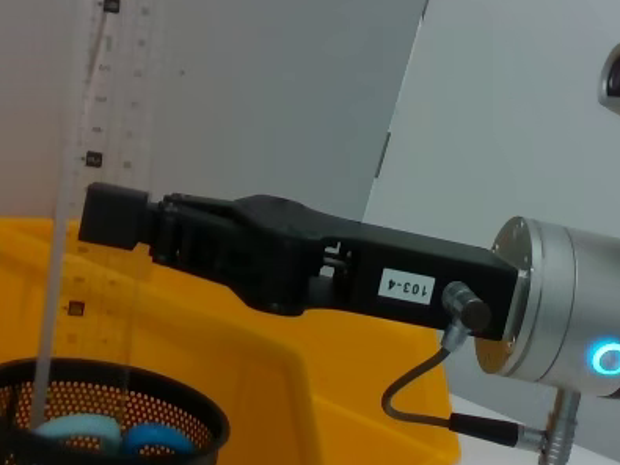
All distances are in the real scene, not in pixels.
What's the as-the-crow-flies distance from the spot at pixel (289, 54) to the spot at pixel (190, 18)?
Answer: 0.120 m.
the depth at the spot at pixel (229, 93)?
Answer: 0.634 m.
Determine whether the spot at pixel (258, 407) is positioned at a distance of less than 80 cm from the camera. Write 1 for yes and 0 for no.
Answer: 1
